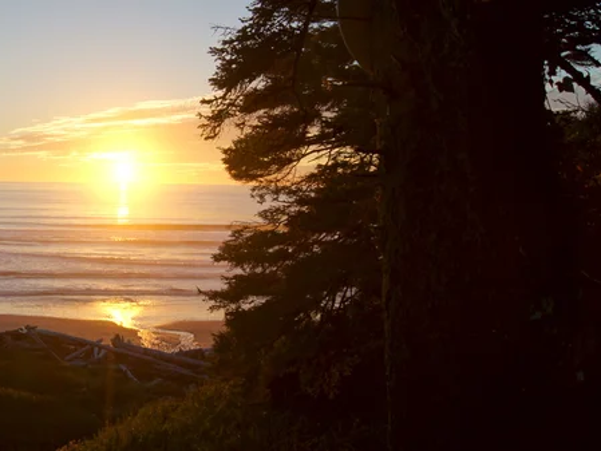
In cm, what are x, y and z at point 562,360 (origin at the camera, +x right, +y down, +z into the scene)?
(166, 86, 484)

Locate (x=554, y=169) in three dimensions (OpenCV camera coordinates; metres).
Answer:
(1.51, -0.34, 4.55)

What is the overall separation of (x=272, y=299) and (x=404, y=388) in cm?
747

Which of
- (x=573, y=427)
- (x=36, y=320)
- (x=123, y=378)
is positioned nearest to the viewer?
(x=573, y=427)

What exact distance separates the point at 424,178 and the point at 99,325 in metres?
27.1

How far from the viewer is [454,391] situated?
474 cm

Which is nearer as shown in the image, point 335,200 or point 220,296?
point 335,200

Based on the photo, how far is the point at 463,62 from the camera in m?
4.47

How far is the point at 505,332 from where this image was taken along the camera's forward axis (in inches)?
190

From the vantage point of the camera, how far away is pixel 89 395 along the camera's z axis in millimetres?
15837

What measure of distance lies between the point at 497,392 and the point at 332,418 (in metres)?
5.58

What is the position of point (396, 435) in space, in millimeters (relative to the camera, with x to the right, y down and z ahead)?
(618, 1350, 4854)

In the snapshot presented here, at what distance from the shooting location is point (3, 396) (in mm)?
13475

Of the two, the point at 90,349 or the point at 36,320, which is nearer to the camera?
the point at 90,349

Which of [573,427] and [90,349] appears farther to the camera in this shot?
[90,349]

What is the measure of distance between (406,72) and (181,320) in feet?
91.9

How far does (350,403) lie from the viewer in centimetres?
1027

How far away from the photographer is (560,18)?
626 centimetres

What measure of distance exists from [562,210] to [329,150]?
7323mm

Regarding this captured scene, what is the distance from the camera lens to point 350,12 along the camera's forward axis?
5.25 metres

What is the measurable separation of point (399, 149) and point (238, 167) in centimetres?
831

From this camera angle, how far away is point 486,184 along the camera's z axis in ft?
14.6

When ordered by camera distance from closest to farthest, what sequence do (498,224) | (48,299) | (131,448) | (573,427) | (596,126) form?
(498,224), (573,427), (596,126), (131,448), (48,299)
